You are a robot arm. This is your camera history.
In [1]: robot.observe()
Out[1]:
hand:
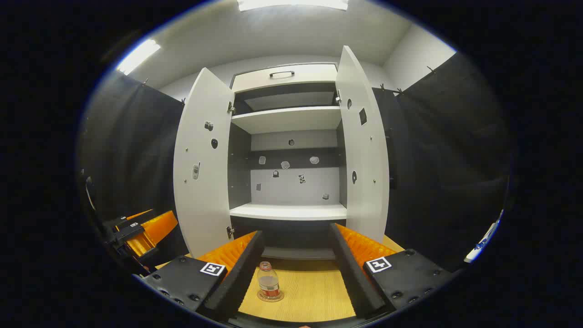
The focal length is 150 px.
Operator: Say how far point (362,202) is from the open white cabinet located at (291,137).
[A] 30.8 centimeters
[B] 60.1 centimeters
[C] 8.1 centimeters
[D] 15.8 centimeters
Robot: B
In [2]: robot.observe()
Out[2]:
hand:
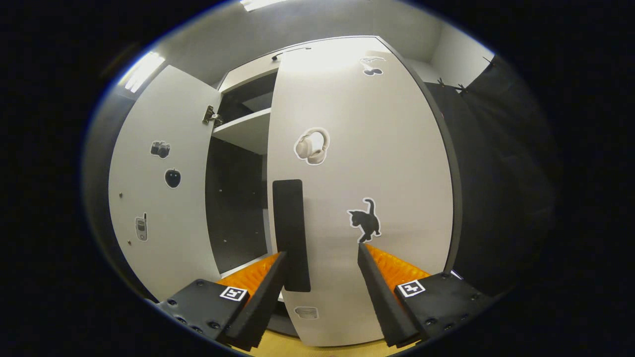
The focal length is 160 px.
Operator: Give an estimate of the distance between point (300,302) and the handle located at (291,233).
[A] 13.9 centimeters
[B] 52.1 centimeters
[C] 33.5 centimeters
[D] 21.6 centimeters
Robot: A
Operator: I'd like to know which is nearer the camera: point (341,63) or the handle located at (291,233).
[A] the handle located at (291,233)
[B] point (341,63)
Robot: A
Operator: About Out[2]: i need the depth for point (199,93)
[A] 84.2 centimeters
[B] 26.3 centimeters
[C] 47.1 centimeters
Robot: B
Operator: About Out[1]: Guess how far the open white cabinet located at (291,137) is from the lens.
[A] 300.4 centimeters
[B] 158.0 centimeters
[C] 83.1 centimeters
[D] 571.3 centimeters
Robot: C
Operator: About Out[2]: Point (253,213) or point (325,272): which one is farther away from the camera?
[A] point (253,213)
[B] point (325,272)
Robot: A
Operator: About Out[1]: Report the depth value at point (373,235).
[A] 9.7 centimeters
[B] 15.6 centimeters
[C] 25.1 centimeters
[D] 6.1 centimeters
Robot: C
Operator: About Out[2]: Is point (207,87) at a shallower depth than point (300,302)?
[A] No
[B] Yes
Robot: A
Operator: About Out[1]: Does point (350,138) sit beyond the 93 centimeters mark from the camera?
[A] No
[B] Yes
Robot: A
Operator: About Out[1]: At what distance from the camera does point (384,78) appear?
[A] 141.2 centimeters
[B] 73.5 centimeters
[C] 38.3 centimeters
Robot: A
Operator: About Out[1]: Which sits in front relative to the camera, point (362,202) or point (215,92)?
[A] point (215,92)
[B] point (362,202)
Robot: B
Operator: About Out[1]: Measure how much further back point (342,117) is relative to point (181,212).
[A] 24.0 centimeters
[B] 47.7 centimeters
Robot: A
